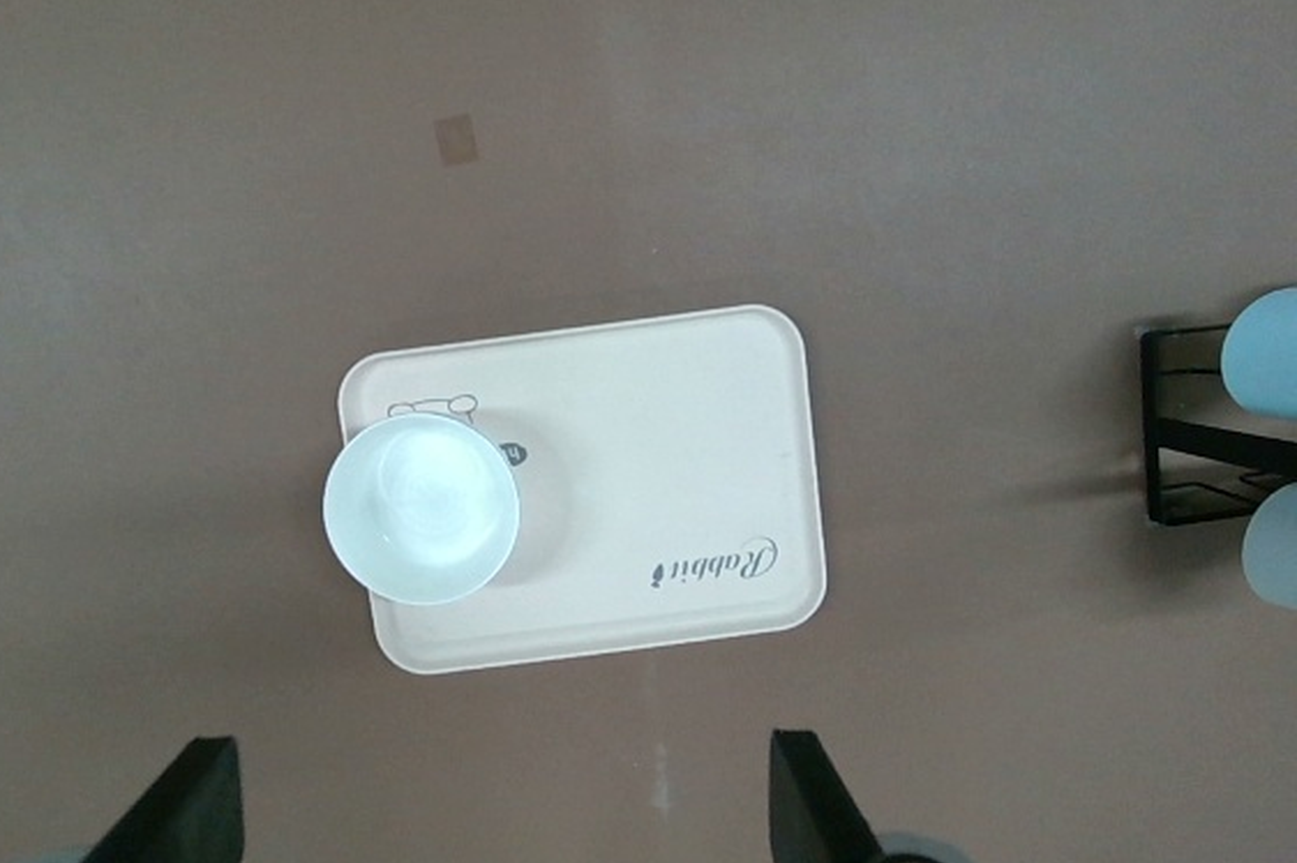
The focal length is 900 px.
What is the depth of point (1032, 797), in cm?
62.4
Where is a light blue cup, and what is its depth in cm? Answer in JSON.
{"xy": [1258, 356], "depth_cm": 49.2}
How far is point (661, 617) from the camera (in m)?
0.61
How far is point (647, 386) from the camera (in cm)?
58.8
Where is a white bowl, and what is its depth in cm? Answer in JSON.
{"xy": [423, 492], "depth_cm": 58.1}
